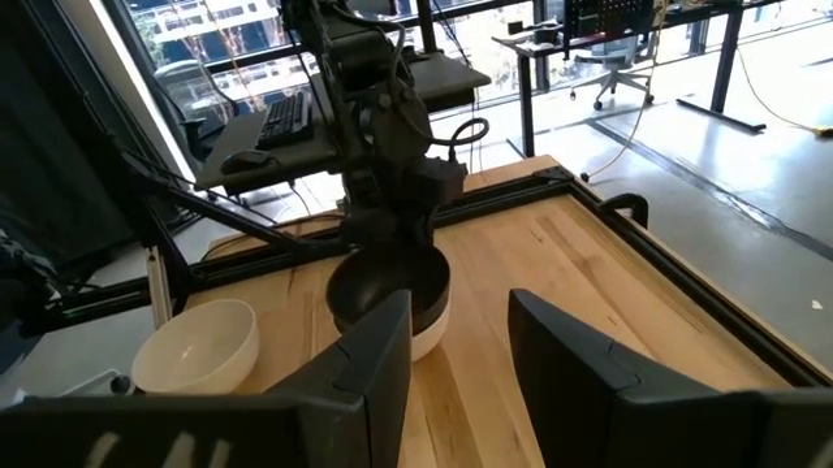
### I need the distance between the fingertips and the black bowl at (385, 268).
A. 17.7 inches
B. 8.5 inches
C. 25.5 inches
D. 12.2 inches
A

